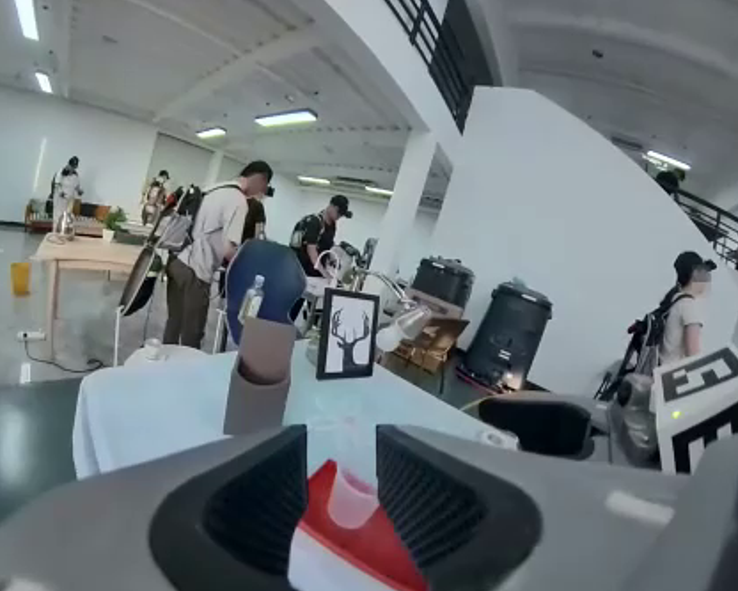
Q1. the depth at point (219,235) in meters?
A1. Approx. 1.34 m.

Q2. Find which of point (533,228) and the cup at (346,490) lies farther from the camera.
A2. Point (533,228).

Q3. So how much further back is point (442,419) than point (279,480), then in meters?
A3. Approx. 0.47 m.

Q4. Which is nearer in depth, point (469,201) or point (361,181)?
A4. Point (469,201).

